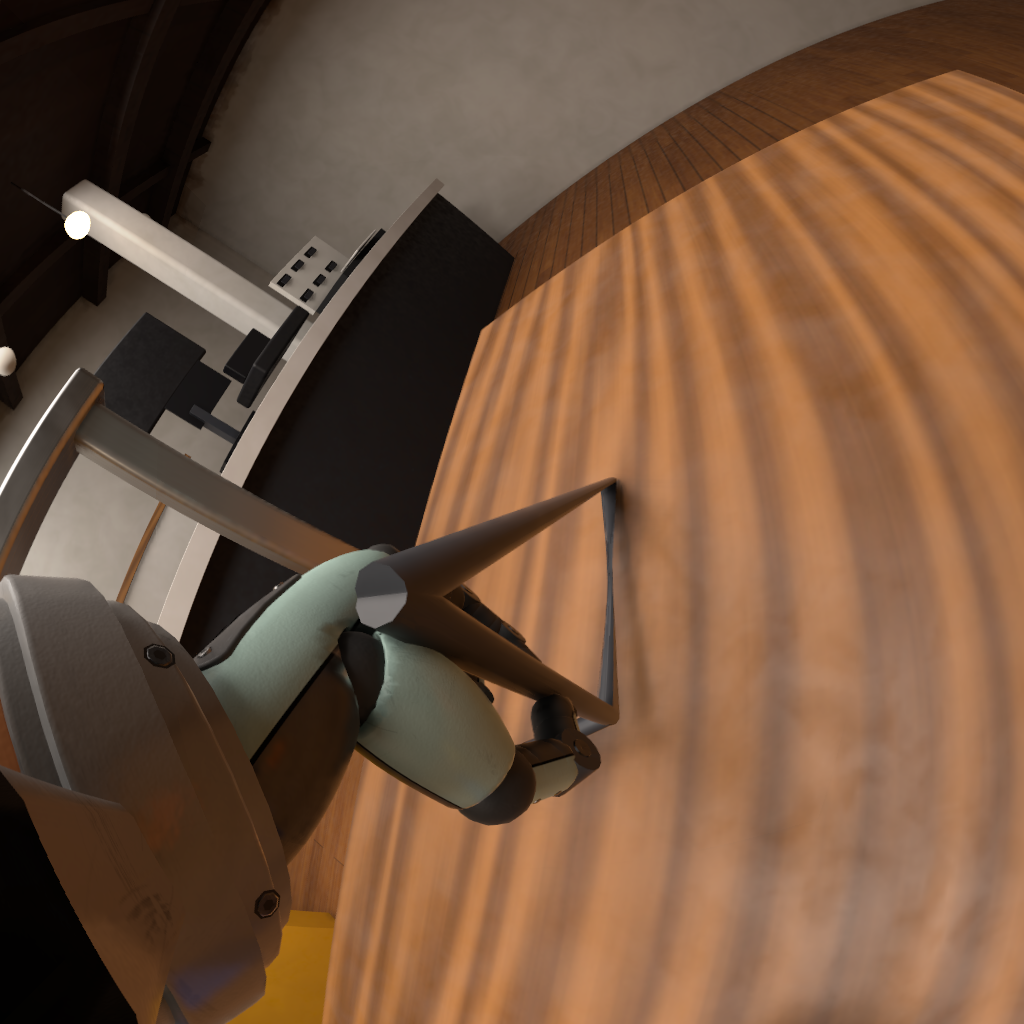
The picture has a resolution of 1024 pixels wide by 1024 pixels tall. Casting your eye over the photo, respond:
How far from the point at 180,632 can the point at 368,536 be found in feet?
3.19

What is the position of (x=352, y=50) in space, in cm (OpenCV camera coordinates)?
(-158.2, -457.8, 260.4)

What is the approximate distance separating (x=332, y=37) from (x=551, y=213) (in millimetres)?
3106

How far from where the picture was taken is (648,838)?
0.17 metres

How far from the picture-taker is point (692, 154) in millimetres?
2290

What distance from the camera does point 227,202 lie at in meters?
4.12

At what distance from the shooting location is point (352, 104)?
316.5cm

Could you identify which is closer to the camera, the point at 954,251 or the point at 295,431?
the point at 954,251

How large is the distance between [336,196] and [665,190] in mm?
3963

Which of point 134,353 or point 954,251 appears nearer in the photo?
point 954,251

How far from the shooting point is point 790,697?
15.6cm

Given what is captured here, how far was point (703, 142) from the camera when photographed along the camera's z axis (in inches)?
89.33

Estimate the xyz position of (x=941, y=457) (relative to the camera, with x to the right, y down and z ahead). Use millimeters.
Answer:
(197, -25, 140)

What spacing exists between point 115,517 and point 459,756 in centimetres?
504.0

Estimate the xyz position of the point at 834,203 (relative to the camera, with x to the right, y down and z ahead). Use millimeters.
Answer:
(262, -251, 241)

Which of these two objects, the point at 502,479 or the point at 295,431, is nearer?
the point at 502,479

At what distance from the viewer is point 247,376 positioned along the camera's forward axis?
207.8 cm

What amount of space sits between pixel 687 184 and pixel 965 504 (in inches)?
116.94

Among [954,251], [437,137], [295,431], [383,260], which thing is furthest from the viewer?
[437,137]

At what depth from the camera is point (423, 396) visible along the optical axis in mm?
2518

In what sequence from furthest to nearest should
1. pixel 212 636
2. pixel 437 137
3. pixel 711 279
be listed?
pixel 437 137
pixel 212 636
pixel 711 279

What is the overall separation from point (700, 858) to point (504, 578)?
23.6cm

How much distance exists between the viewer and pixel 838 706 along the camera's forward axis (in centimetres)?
13.8
